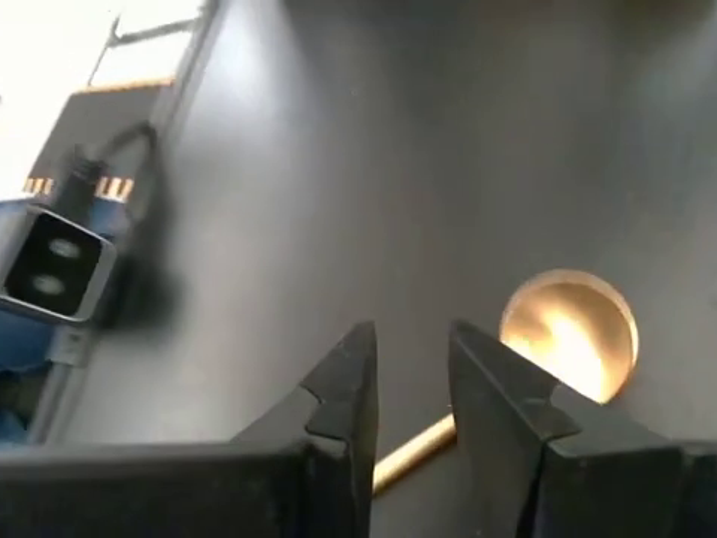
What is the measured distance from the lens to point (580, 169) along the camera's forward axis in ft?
0.561

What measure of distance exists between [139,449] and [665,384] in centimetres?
14.4

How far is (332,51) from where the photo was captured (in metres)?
0.251

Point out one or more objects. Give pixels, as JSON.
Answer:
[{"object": "bowl", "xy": [569, 332]}]

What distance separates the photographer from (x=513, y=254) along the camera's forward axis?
16.9 centimetres

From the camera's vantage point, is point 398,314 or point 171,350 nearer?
point 398,314

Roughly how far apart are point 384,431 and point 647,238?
0.105 metres

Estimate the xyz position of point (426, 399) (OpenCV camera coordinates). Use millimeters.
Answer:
(23, 43, 161)

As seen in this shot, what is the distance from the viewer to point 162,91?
0.301m

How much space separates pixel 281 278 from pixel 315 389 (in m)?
0.137

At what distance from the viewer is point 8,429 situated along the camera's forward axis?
0.460 meters

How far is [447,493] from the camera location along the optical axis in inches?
5.80

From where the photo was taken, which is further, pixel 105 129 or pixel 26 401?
pixel 26 401

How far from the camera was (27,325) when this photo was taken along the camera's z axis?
0.475 m

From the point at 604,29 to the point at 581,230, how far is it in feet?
0.292

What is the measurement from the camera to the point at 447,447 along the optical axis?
15.3 centimetres

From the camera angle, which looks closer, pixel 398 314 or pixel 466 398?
pixel 466 398

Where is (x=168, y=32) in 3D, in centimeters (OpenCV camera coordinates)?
(-12.9, -16.1, 32.9)
